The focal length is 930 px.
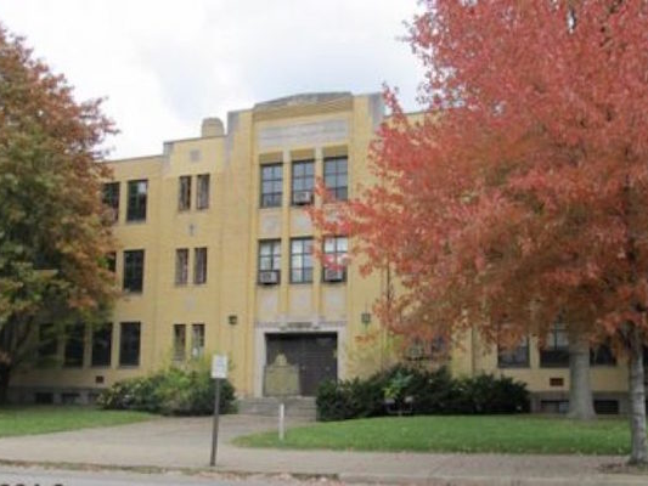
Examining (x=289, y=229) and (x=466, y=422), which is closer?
(x=466, y=422)

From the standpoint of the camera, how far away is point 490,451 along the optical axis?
18.1 meters

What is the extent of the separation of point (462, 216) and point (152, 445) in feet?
37.5

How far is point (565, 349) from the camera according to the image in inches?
1239

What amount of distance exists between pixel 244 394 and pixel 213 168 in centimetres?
911

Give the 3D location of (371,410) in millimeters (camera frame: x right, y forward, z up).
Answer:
(1466, 28785, -5170)

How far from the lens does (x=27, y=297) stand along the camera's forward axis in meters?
30.8

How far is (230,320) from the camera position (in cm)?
3571

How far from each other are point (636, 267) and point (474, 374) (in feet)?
58.0

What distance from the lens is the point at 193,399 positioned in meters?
32.0

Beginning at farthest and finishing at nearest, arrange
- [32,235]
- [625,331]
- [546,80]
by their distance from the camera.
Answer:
[32,235], [625,331], [546,80]

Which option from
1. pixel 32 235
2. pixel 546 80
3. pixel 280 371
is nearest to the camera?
pixel 546 80

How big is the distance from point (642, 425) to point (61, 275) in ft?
74.5

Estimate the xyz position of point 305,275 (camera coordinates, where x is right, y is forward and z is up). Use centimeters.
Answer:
(-69, 3509, -122)

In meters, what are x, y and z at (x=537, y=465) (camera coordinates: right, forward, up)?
(3.65, 15.87, -3.80)

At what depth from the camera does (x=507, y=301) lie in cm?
1457

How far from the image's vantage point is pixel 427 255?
45.7 feet

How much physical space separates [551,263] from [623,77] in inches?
113

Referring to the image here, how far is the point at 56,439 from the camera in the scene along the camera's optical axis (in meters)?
23.1

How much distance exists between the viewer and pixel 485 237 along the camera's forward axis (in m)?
13.2

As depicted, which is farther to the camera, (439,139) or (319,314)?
(319,314)

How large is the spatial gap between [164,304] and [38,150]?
9.44 metres

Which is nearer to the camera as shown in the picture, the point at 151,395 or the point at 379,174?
the point at 379,174
